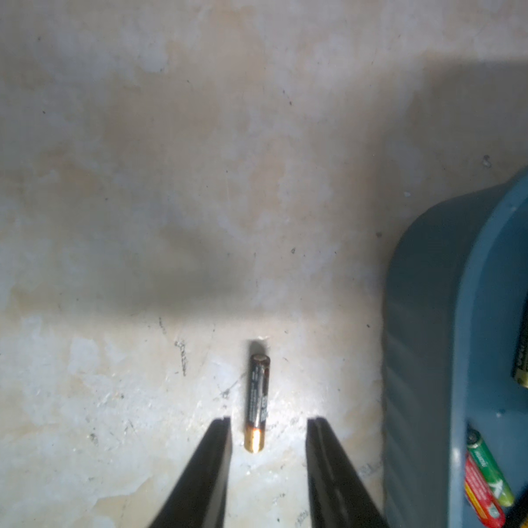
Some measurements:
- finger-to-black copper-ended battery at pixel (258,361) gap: 4cm.
